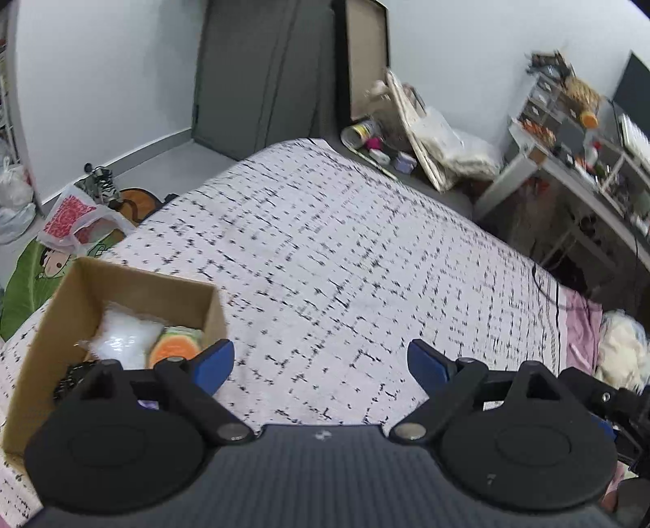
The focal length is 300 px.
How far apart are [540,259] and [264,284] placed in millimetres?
939

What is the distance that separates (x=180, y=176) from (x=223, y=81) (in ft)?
1.654

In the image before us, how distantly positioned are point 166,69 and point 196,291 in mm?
1379

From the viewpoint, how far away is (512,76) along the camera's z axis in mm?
677

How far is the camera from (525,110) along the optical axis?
630 millimetres

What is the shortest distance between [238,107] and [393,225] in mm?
1137

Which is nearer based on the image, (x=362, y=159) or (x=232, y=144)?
(x=362, y=159)

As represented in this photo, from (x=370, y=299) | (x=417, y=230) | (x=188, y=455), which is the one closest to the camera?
(x=188, y=455)

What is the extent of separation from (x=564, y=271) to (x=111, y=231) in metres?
1.637

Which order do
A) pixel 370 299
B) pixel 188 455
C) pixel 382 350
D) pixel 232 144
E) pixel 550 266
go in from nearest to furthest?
pixel 188 455 → pixel 382 350 → pixel 370 299 → pixel 550 266 → pixel 232 144

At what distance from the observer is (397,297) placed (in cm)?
39.7

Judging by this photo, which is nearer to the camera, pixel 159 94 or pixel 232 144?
pixel 159 94

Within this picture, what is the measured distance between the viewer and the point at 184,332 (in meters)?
0.267

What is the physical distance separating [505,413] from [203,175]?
1440mm

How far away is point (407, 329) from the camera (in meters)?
0.364

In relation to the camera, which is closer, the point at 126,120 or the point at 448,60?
the point at 448,60

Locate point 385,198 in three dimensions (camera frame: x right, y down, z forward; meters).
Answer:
(0.122, -0.139, 0.562)

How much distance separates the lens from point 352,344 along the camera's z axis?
1.095 ft

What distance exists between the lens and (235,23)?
38.17 inches

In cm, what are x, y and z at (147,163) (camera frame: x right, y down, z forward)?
(-85.7, -52.8, 123.8)

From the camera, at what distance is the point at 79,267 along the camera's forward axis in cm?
22.0

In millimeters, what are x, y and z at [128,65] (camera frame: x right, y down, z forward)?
(-801, -853, 840)

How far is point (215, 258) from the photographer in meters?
0.376
